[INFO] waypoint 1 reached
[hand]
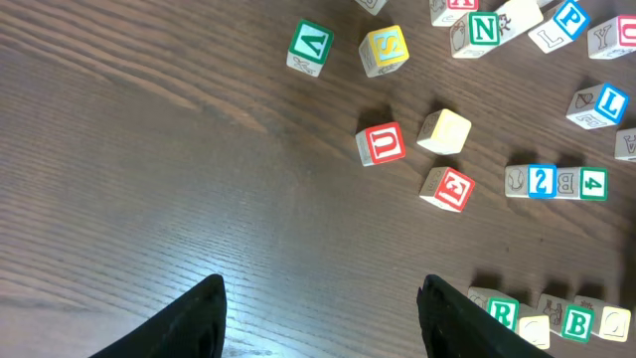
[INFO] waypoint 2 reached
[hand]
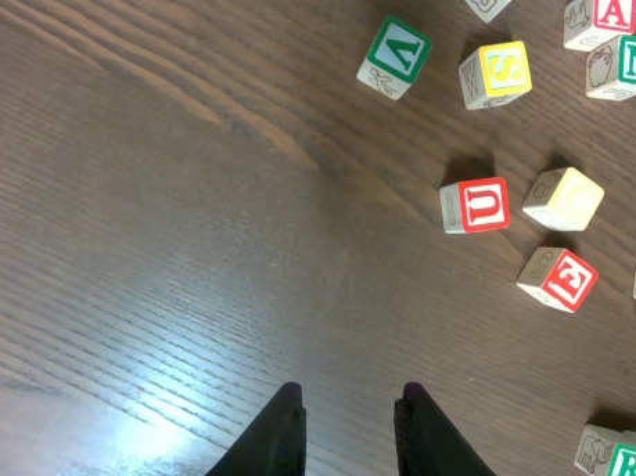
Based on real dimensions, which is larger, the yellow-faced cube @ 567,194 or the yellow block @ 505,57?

yellow-faced cube

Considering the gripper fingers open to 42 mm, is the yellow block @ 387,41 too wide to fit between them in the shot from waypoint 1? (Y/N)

N.

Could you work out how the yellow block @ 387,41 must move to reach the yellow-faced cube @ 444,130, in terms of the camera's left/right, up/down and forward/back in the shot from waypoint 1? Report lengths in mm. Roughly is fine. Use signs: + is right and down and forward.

[49, 74, 6]

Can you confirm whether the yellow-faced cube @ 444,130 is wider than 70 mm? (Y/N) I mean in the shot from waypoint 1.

N.

